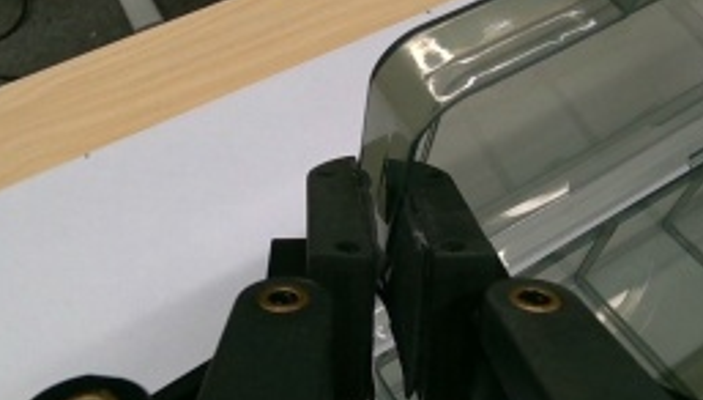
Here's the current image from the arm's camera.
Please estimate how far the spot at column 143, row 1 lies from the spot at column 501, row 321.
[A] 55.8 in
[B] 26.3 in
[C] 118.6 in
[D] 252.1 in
A
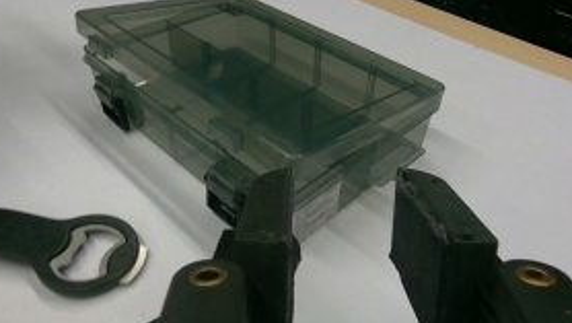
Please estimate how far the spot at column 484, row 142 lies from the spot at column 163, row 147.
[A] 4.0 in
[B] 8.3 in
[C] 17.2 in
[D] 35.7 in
B
